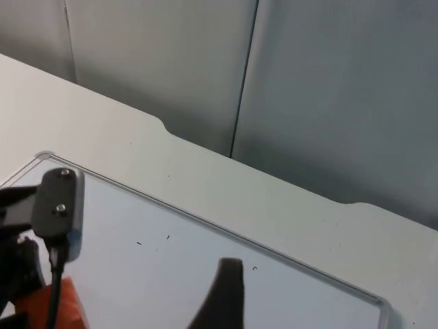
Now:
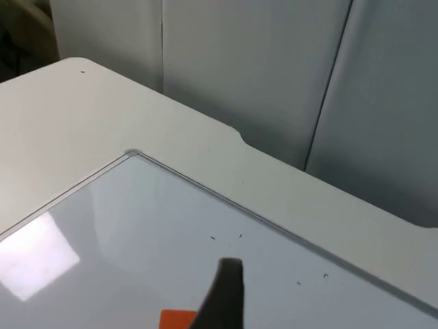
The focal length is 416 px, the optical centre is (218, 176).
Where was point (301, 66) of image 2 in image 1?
[217, 51]
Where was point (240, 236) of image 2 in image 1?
[168, 237]
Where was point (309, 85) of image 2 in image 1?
[227, 71]
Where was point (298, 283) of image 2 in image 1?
hidden
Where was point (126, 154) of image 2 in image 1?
[37, 158]
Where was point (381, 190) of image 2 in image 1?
[304, 171]
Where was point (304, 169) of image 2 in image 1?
[231, 155]
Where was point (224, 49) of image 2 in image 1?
[136, 34]
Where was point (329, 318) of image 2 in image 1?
[259, 312]
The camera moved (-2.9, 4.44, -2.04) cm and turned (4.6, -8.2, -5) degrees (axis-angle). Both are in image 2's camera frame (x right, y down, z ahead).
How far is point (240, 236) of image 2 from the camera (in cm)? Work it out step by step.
In image 1: (168, 237)
Lens distortion: small
Without the rotation = (168, 237) rotated by (-4.6, 8.2, 5) degrees = (221, 269)
Parallax in y = 269 − 236 = 33 px
Pixels from centre = 269 − 176 = 93 px
Depth = (focal length × move down − pixels from centre × move ahead) ÷ parallax = (416 × 4.44 − 93 × (-2.04)) ÷ 33 = (1847.04 − (-189.72)) ÷ 33 = 2036.76 ÷ 33 = 61.7 cm
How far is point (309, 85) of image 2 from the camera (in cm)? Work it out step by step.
In image 1: (227, 71)
Lens distortion: small
Without the rotation = (227, 71) rotated by (-4.6, 8.2, 5) degrees = (294, 108)
Parallax in y = 108 − 85 = 23 px
Pixels from centre = 108 − 176 = -68 px
Depth = (focal length × move down − pixels from centre × move ahead) ÷ parallax = (416 × 4.44 − (-68) × (-2.04)) ÷ 23 = (1847.04 − 138.72) ÷ 23 = 1708.32 ÷ 23 = 74.3 cm
